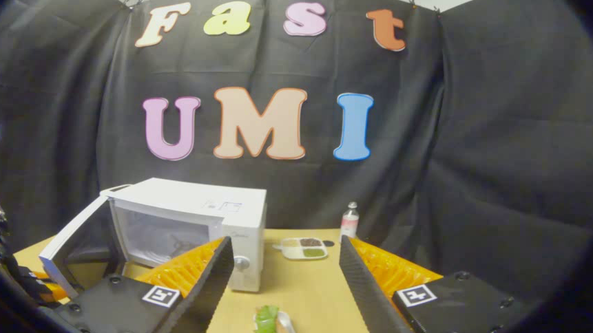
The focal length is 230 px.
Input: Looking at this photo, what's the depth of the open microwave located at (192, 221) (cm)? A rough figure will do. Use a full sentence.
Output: The open microwave located at (192, 221) appears at a camera distance of 45 cm.
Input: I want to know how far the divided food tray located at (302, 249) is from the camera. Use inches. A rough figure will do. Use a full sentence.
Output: In camera coordinates, the divided food tray located at (302, 249) has a depth of 29 in.
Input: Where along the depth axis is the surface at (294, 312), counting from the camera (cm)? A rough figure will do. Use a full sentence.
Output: The surface at (294, 312) appears at a camera distance of 43 cm.
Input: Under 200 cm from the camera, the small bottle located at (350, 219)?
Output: Yes
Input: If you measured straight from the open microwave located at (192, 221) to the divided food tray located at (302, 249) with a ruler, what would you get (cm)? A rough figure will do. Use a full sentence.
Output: The real-world distance between the open microwave located at (192, 221) and the divided food tray located at (302, 249) is approximately 42 cm.
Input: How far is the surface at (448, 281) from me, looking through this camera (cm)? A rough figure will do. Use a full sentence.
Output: From the viewpoint of this photo, the surface at (448, 281) is 7 cm away.
